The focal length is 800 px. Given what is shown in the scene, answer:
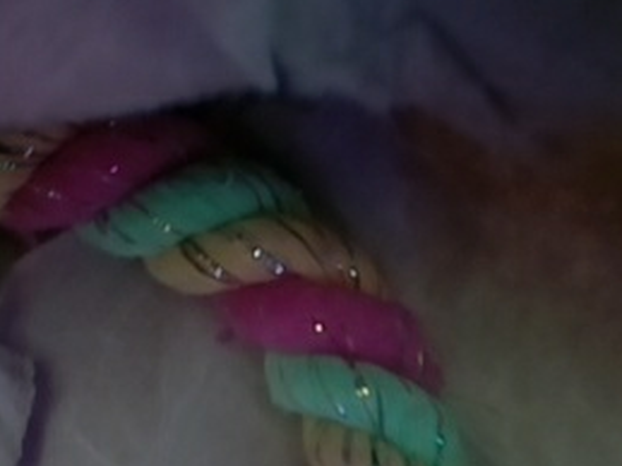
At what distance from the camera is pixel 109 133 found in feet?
0.30

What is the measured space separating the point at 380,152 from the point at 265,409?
35 mm

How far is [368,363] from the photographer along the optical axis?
8.6cm

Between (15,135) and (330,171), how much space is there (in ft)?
0.12

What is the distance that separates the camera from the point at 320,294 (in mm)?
89

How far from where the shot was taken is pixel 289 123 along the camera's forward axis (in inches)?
3.99

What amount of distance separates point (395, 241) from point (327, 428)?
0.086 feet

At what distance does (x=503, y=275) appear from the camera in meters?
0.10

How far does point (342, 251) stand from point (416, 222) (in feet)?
0.04

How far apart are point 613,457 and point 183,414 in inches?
2.14

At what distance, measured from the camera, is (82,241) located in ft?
0.31

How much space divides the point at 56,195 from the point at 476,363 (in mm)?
55

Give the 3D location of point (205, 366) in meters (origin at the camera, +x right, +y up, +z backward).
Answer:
(-0.012, -0.016, -0.094)

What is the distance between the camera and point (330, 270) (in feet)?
0.30

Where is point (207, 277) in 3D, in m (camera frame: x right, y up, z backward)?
(-0.011, -0.005, -0.090)

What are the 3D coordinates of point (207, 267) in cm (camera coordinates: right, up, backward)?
(-1.1, -0.4, -9.0)

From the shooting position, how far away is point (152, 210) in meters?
0.09

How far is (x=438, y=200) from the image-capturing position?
0.339 ft
